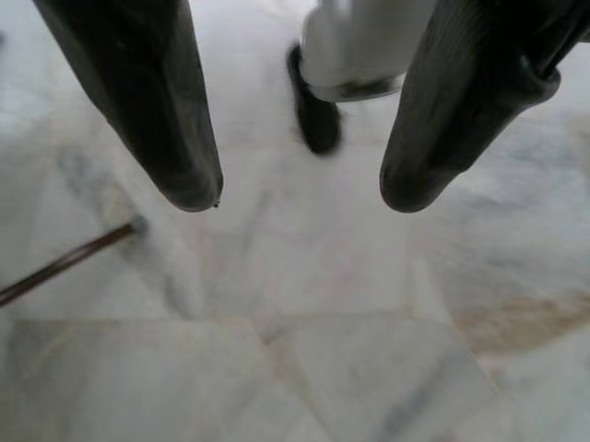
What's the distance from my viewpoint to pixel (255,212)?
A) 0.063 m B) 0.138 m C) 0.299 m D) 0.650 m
D) 0.650 m
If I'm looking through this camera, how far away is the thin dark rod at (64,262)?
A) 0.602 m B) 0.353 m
A) 0.602 m
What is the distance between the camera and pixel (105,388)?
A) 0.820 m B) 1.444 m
A) 0.820 m
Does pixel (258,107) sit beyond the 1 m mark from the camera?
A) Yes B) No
B) No
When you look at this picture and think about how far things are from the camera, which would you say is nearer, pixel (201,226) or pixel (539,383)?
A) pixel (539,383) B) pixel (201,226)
B) pixel (201,226)
